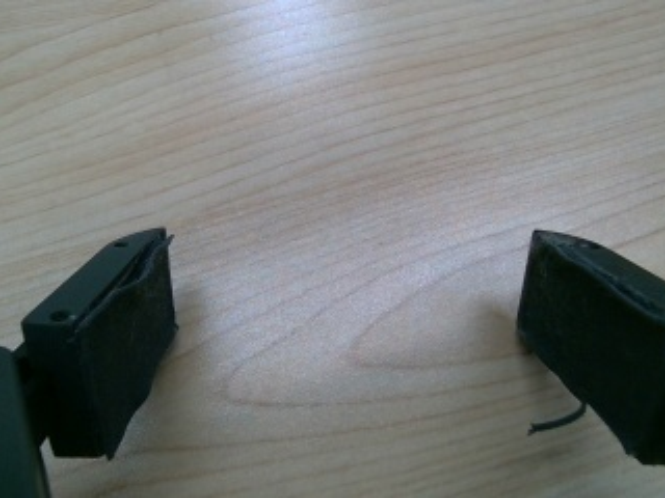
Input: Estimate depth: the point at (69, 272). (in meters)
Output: 0.107
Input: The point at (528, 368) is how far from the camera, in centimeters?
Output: 10.5
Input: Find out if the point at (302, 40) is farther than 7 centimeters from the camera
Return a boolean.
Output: True
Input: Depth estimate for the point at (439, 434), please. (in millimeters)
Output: 97
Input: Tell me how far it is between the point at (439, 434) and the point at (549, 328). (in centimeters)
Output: 3.2
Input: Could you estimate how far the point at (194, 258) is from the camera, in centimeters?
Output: 11.1
